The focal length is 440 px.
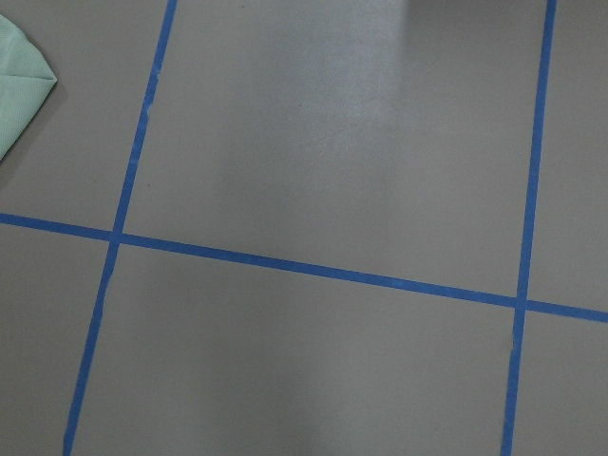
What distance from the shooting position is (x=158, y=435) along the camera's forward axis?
1.333ft

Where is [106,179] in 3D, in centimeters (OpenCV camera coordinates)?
(-19.9, -4.8, 44.1)

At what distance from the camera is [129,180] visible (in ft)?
1.45

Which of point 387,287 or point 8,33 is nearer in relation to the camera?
point 387,287

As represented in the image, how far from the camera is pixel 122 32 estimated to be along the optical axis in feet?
1.52

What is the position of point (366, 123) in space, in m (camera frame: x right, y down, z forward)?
(0.062, -0.105, 0.449)

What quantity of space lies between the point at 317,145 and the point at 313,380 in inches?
9.02

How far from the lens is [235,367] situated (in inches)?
16.34

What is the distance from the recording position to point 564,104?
451 millimetres

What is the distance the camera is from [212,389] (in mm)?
412

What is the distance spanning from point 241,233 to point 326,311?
0.368 feet

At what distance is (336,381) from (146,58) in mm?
380

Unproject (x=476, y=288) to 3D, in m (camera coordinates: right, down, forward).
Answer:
(0.166, 0.060, 0.425)

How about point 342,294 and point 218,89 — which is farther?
point 218,89

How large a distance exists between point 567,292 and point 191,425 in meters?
0.38

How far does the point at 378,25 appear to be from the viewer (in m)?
0.46

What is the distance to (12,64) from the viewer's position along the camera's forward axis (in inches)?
17.91

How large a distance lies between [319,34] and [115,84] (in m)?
0.22

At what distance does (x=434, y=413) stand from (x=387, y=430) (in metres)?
0.05

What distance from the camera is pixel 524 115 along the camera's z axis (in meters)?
0.45
